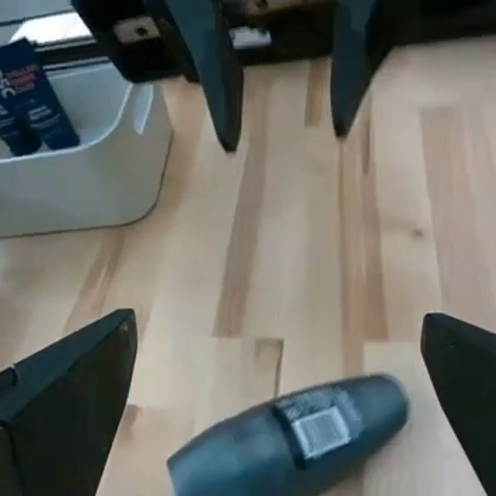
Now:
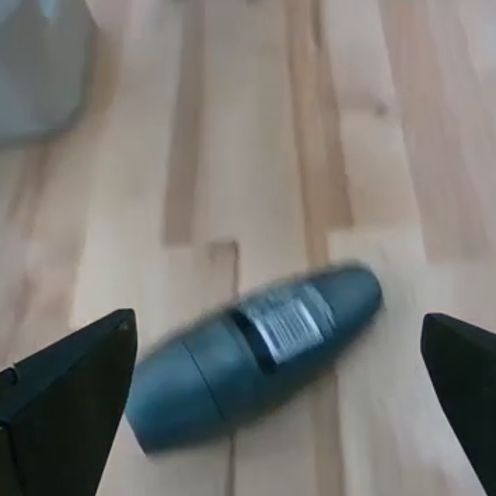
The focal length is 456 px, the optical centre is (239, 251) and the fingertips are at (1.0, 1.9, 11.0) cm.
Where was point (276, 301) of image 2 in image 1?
[313, 404]
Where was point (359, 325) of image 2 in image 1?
[385, 437]
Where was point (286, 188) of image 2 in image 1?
[329, 297]
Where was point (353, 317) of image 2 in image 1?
[380, 425]
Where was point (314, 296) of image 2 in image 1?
[347, 401]
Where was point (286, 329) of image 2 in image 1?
[319, 431]
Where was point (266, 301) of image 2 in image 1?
[304, 402]
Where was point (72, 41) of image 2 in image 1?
[154, 150]
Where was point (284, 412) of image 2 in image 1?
out of view
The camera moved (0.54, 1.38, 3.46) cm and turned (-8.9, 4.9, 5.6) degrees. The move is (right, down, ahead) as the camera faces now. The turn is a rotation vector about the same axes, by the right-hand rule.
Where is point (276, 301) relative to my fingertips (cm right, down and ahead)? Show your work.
In image 1: (313, 404)
Lens distortion: small
With the camera's turn undone = (313, 404) rotated by (8.9, -4.9, -5.6) degrees = (282, 322)
Disparity in y = 322 - 301 = 21 px
Pixels from centre = 322 - 251 = 71 px
Depth = (focal length * move down - pixels from centre * move ahead) / disparity = (456 * 1.38 - 71 * 3.46) / 21 = (629.28 - 245.66) / 21 = 383.62 / 21 = 18.3 cm
Right of the camera = (x - centre x) * depth / focal length = (276 - 239) * 18.3 / 456 = 1.5 cm
Down from the camera = (y - centre y) * depth / focal length = (301 - 251) * 18.3 / 456 = 2.0 cm
From the fingertips = (right, down, depth) - fingertips = (1.5, 2.0, 18.3) - (1.0, 1.9, 11.0) = (0.5, 0.1, 7.3) cm
Between the fingers? no
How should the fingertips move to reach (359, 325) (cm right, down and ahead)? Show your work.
In image 1: (385, 437)
Lens distortion: small, but there's too little parallax to triangulate reliably
Depth by eye ~ 18.2 cm
Right of the camera = (x - centre x) * depth / focal length = (359 - 239) * 18.2 / 456 = 4.8 cm
Down from the camera = (y - centre y) * depth / focal length = (325 - 251) * 18.2 / 456 = 3.0 cm
From the fingertips = (right, down, depth) - fingertips = (4.8, 3.0, 18.2) - (1.0, 1.9, 11.0) = (3.8, 1.1, 7.2) cm
Between the fingers? no
